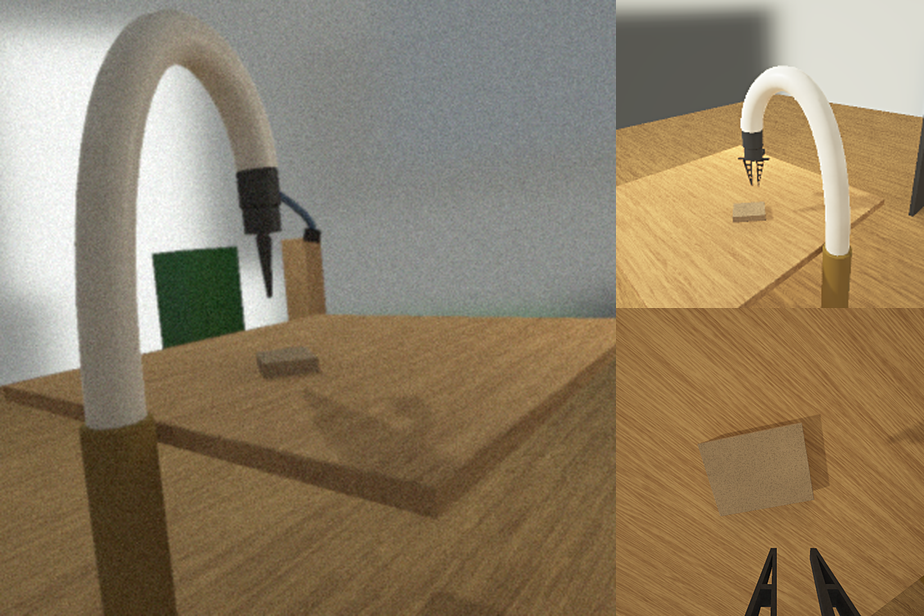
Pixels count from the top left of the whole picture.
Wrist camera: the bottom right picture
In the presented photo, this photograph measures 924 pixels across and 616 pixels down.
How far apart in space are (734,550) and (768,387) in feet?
0.790

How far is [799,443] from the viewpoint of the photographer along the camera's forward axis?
194 millimetres

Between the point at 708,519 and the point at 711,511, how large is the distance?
1.4 cm

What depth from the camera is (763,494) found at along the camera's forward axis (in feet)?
0.694

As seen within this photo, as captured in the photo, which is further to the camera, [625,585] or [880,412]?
[625,585]

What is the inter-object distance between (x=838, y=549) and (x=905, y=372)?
0.254 metres

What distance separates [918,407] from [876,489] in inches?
4.53

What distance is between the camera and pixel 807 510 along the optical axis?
24.2 centimetres

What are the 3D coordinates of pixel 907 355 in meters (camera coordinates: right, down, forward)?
(0.158, -0.123, 0.188)

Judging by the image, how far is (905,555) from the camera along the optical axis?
25.3cm

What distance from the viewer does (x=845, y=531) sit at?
24.8 centimetres

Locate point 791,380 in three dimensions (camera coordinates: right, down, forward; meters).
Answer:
(0.026, -0.097, 0.201)

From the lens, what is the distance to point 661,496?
0.813ft

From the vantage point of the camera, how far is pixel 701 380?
0.678 ft

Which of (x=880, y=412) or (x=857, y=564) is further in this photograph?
(x=857, y=564)

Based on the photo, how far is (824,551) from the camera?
25.8 cm

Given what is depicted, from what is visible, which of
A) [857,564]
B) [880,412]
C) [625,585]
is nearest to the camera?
[880,412]
